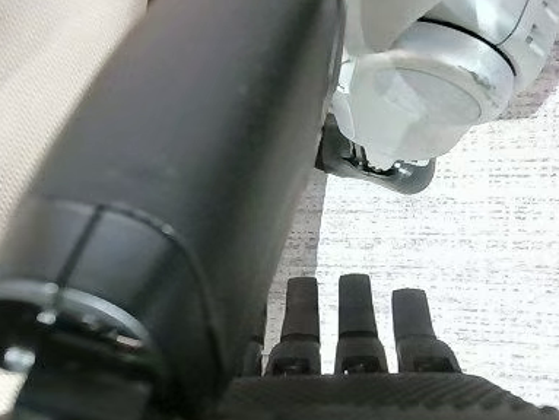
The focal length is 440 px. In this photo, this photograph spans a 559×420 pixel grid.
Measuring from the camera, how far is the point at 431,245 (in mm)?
541

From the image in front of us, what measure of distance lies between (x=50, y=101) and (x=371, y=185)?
368 millimetres

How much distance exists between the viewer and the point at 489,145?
53.9 centimetres

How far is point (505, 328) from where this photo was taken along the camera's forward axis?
0.507m

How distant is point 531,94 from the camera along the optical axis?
0.534m

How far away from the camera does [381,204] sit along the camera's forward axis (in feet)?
1.848

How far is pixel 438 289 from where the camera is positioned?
0.532 m

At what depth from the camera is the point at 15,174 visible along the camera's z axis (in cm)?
32.8

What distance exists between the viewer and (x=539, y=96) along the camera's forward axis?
53.1 cm

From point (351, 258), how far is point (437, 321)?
0.131 metres

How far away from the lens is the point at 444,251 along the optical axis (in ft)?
1.758

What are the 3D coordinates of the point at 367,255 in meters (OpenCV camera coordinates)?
(0.113, 0.059, 0.559)

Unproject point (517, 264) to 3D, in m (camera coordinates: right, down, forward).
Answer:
(0.282, 0.065, 0.513)

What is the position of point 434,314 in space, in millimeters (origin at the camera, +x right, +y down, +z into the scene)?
(192, 129, 530)
